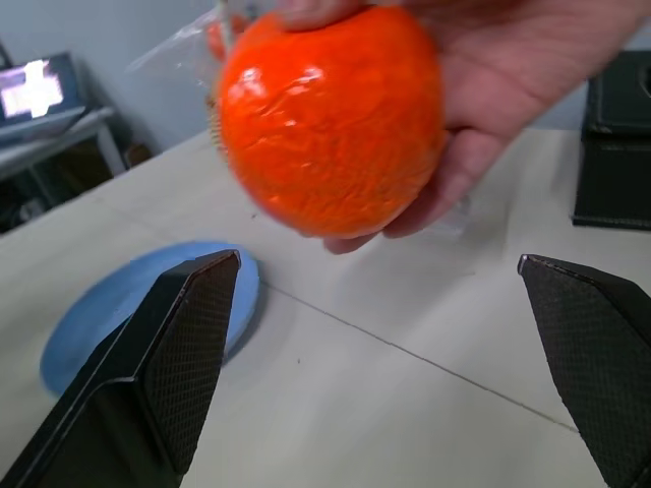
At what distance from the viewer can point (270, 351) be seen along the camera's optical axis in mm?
310

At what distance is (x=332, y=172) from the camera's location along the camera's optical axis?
10.6 centimetres

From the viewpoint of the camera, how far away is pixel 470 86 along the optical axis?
13.7 centimetres

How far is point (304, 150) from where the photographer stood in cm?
10.3

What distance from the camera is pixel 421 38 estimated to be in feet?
0.351

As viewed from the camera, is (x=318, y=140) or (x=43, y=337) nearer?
(x=318, y=140)

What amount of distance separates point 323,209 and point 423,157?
0.032 metres

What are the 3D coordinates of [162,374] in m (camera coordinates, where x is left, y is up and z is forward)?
(0.025, -0.021, 0.063)

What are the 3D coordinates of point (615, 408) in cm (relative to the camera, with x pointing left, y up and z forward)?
(-5.2, -2.9, 6.9)

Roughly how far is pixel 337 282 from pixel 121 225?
373 millimetres

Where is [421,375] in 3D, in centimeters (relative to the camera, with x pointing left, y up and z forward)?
(-6.8, -8.8, 26.6)

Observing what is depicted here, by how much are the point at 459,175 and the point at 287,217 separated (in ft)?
0.240

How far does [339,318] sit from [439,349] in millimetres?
82

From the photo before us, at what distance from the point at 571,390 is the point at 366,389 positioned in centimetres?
19.7

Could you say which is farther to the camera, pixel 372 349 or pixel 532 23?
pixel 372 349

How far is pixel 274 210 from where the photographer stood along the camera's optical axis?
119 millimetres

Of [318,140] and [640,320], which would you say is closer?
[640,320]

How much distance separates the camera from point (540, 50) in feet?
0.415

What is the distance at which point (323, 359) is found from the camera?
0.966 ft

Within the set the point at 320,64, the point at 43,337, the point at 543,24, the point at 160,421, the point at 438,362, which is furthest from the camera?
the point at 43,337

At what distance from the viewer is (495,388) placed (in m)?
0.246

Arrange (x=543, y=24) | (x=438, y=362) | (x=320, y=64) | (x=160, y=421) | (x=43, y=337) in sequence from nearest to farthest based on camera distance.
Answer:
(x=160, y=421) < (x=320, y=64) < (x=543, y=24) < (x=438, y=362) < (x=43, y=337)

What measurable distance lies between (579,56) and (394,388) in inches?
8.21
